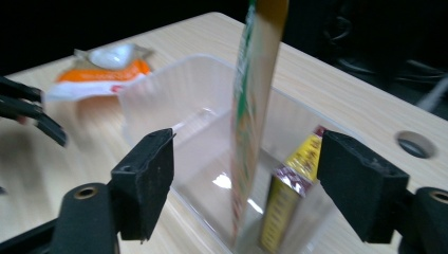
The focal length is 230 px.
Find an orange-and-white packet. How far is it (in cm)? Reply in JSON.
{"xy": [108, 68], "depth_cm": 40.1}
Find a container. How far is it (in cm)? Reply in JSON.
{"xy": [180, 100], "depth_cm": 31.8}
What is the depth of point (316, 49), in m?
1.40
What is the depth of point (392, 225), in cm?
6.8
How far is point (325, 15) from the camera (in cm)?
123.1
